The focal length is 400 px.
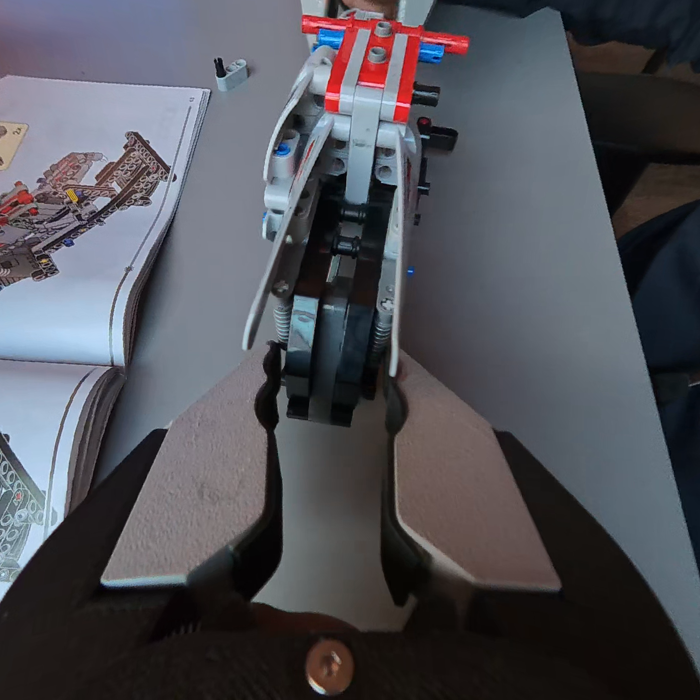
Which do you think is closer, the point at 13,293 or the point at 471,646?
the point at 471,646

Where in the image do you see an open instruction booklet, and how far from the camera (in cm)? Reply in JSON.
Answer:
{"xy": [36, 218], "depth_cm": 20.5}

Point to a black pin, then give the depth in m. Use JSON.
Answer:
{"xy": [219, 67], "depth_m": 0.255}

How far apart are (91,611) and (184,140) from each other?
0.250 m

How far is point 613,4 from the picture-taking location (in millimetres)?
319

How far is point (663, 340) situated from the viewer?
0.253m

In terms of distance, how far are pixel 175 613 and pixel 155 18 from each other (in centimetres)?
37.1

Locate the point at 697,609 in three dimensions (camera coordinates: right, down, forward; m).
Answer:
(0.128, 0.098, 0.146)

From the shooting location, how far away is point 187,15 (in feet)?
0.977

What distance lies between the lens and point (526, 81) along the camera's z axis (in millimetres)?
286

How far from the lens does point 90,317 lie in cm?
17.0

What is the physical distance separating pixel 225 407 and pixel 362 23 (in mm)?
137

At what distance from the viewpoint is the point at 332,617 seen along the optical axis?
0.136 metres

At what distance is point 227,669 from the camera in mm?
45

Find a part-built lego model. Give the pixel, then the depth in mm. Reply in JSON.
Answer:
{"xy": [347, 197], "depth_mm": 142}

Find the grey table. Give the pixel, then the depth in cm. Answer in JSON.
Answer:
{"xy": [503, 373], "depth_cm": 18.6}

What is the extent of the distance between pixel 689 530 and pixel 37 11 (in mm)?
525

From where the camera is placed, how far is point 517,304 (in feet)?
0.671

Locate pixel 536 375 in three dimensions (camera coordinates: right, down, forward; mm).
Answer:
(84, 14, 187)

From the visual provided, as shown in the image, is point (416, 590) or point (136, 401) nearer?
point (416, 590)

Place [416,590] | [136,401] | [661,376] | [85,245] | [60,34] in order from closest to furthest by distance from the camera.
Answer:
[416,590], [136,401], [85,245], [661,376], [60,34]
